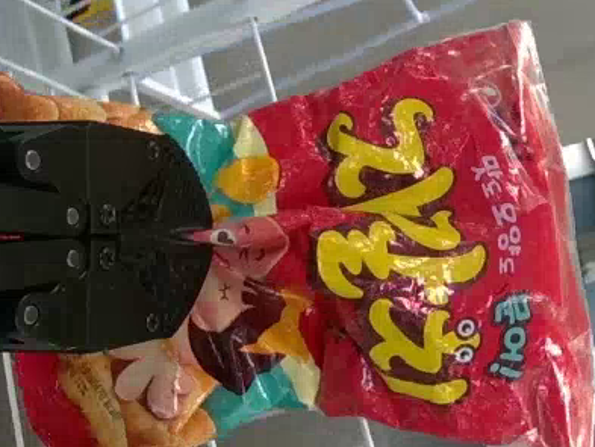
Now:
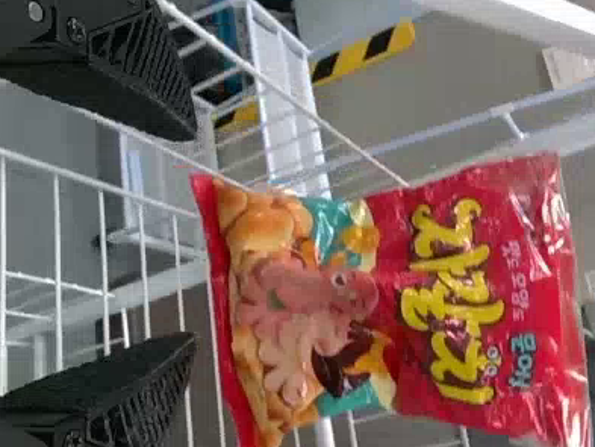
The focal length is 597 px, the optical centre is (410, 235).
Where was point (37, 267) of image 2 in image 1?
out of view
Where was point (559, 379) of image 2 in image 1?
moved
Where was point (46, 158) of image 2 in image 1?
out of view
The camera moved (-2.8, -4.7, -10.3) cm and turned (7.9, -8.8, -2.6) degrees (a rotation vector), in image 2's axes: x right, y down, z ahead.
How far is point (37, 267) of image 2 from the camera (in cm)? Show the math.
Match in image 1: out of view, so can't triangulate
Depth by eye ~ 128.6 cm
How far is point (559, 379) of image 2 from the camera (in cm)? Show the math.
Match in image 1: it moved, so can't triangulate
Depth by eye ~ 32.0 cm
